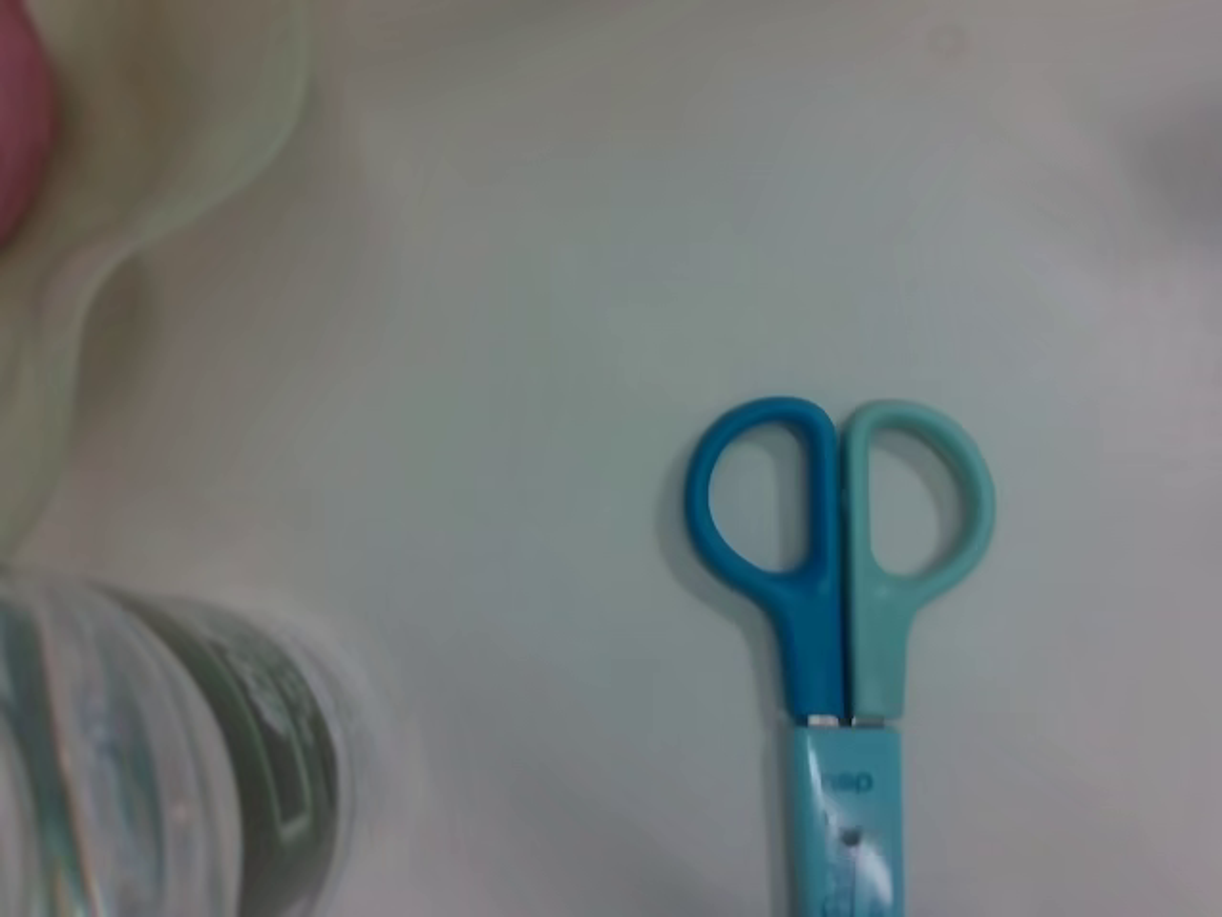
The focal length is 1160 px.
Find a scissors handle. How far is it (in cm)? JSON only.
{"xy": [884, 600], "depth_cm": 20.1}
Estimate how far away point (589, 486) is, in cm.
20.6
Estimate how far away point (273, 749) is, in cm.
13.9
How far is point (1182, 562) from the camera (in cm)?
20.7
